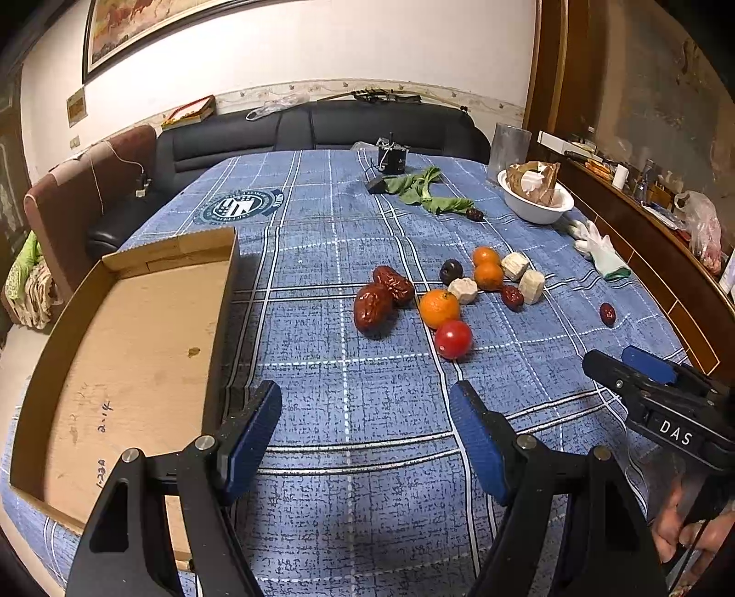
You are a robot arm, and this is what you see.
What's the distance to the white bowl near (536,210) from the camera position?
=> About 14.9 in.
What's the distance to the dark plum near (450,271) from the camera position?
=> About 10.6 in.
What's the distance to the white glove near (597,250) from the camera position?
=> About 13.0 in.
What's the distance to pixel (495,436) from the camera position?
=> About 2.8 in.
What's the distance to pixel (377,538) from the camera position?
=> About 4.6 in.
What's the distance to the empty cardboard tray near (129,358) from the camera position?
=> About 7.1 in.
Can you tell how far the red tomato near (454,339) is from the camera?
=> About 7.8 in.
Let me know whether pixel (262,329) is farther from the camera than 4 in. True or false?
=> True.
